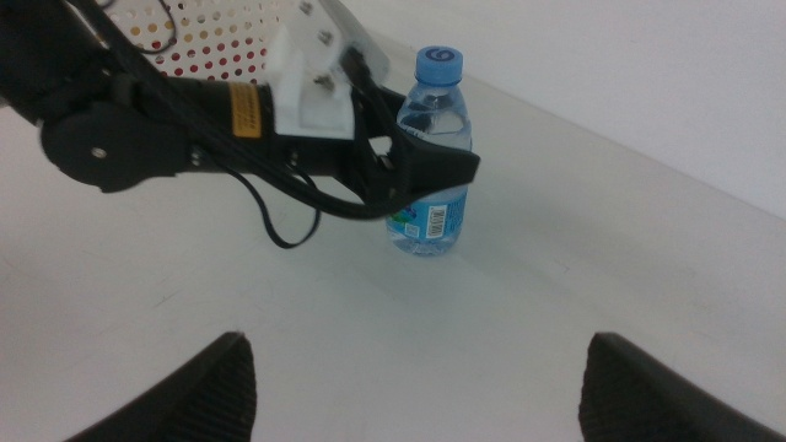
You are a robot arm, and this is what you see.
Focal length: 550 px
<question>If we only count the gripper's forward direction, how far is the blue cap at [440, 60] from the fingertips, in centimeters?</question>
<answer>around 26.6 centimeters</answer>
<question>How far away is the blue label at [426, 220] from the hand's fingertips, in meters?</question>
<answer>around 0.302 meters</answer>
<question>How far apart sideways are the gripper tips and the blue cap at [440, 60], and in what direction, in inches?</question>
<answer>0.9 inches to the right</answer>
